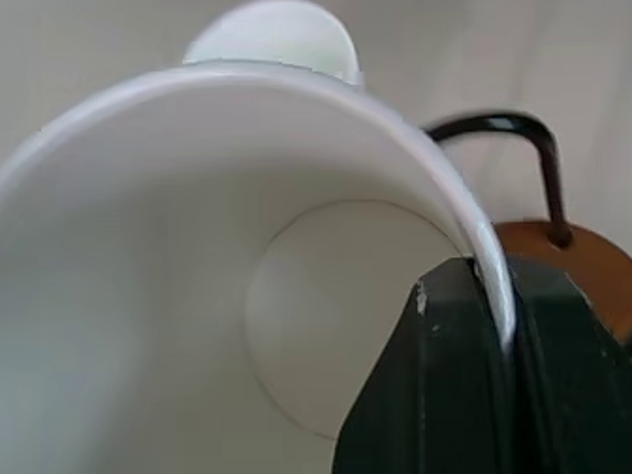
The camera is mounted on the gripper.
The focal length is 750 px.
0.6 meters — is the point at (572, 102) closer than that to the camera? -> Yep
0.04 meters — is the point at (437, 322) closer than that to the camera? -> Nope
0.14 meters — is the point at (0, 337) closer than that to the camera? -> Yep
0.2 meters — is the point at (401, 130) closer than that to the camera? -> Yep
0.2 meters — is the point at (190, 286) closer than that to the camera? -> Yep
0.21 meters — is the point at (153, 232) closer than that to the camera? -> Yep
